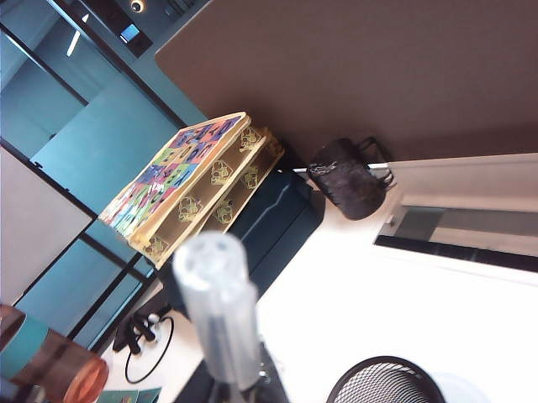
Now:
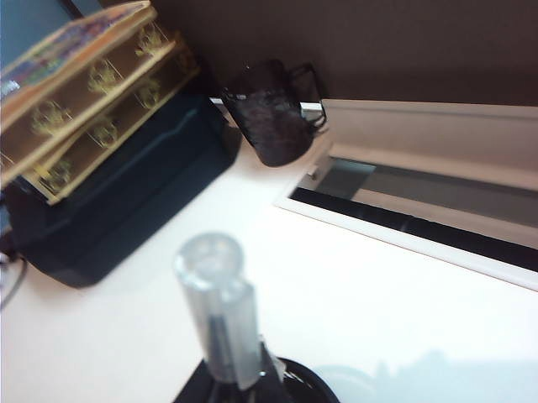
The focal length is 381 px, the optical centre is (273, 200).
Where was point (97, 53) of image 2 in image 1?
[215, 157]
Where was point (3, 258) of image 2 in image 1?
[156, 318]
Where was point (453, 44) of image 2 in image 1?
[485, 111]
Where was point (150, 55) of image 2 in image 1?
[249, 150]
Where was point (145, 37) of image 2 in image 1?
[244, 138]
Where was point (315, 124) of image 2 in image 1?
[385, 180]
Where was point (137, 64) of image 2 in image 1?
[241, 158]
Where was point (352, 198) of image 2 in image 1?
[429, 238]
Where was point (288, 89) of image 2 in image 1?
[358, 159]
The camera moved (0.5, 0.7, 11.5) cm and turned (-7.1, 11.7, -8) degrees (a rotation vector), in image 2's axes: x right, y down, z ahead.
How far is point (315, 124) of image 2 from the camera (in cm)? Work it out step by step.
Match in image 1: (385, 180)
Lens distortion: small
Corrected for the turn = (385, 180) rotated by (7.1, -11.7, 8) degrees = (310, 144)
Disparity in y = 144 - 124 = 20 px
Pixels from centre = 144 - 200 = -56 px
Depth = (focal length × move down - pixels from centre × move ahead) / disparity = (381 × 0.7 - (-56) × 11.5) / 20 = (266.7 - (-644)) / 20 = 910.7 / 20 = 45.5 cm
